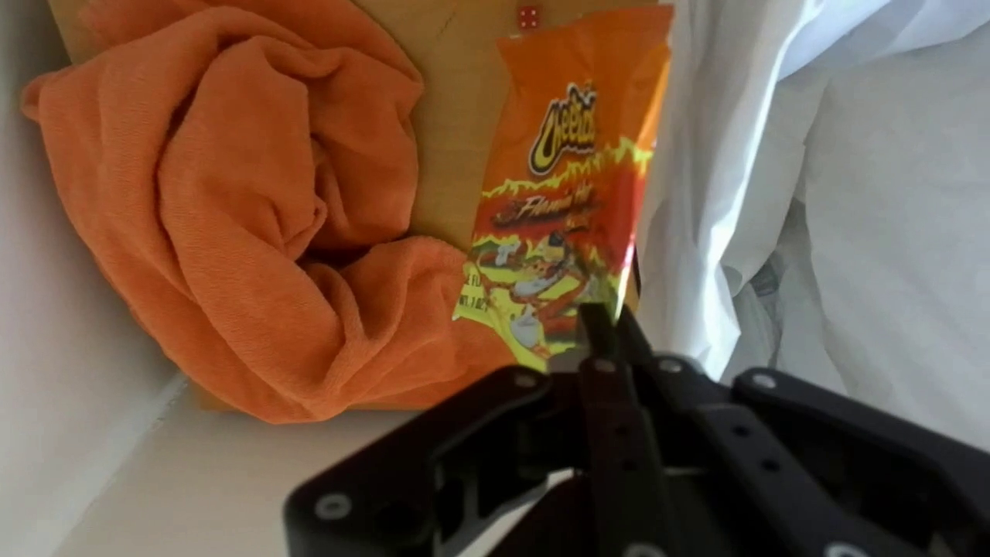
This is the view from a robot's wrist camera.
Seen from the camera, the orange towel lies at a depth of 35.8 centimeters.
